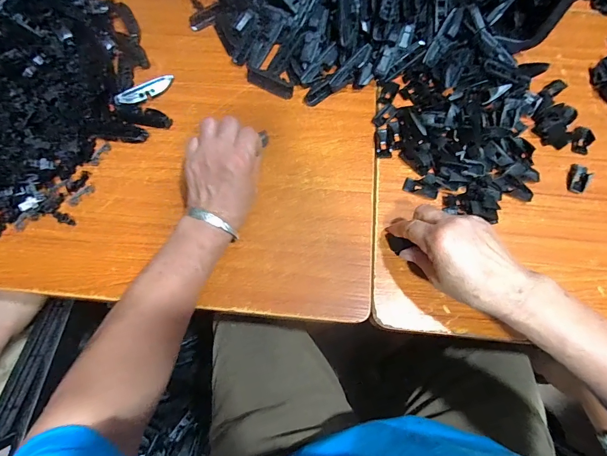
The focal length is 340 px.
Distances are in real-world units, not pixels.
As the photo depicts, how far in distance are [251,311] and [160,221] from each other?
161 millimetres

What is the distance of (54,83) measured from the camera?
428 mm

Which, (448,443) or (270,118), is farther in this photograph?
(270,118)

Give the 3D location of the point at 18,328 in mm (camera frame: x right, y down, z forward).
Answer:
(-447, 157, 539)

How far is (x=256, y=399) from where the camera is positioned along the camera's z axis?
44.0 centimetres

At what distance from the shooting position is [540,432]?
463 millimetres

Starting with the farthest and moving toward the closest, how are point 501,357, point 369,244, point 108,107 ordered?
point 501,357, point 108,107, point 369,244

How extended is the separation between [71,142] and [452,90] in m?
0.513

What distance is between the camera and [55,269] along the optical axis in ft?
1.328

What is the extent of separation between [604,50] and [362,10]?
1.223 ft

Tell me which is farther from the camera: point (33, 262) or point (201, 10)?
point (201, 10)

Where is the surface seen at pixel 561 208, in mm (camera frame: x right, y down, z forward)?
(318, -24, 425)

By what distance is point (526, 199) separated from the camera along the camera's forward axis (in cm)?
42.8

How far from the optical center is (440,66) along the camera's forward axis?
1.554ft

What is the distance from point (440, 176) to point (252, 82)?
11.38 inches

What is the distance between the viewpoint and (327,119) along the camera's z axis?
0.470 metres

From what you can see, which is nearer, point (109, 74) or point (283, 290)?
point (283, 290)

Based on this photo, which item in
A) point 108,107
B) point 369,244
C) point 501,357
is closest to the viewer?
point 369,244

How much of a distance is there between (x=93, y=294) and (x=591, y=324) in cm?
48.9

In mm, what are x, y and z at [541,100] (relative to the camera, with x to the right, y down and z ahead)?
(322, -172, 466)

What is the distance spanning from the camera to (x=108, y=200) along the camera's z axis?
1.418ft

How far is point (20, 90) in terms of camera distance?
41.4cm

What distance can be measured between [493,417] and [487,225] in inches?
11.77
